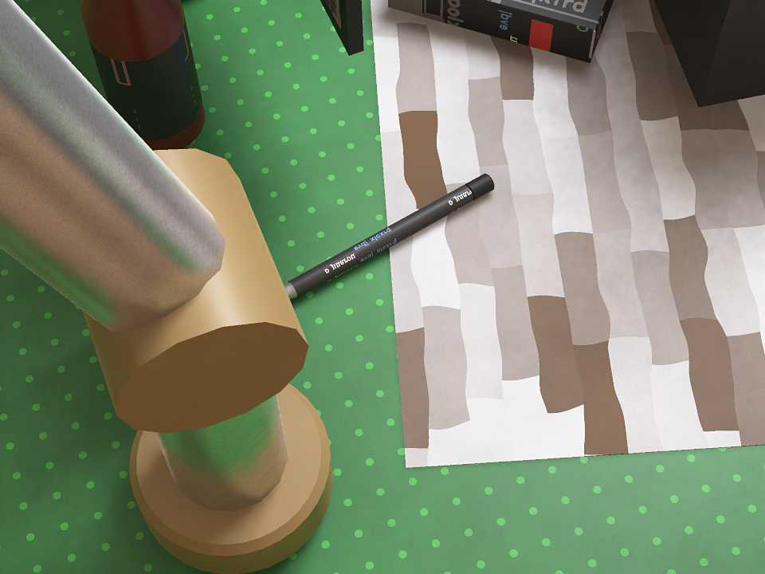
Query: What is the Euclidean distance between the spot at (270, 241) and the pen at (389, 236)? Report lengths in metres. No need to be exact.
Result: 0.07
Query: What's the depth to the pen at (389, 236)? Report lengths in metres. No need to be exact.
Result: 0.74
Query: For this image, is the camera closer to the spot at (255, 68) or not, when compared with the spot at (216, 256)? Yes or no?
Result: No
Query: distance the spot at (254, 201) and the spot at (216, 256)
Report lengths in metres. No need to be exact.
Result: 0.29
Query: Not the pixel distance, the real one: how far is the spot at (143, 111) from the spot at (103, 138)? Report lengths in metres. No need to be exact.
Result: 0.35
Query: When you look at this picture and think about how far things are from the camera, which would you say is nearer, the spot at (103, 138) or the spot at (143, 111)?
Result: spot at (103, 138)
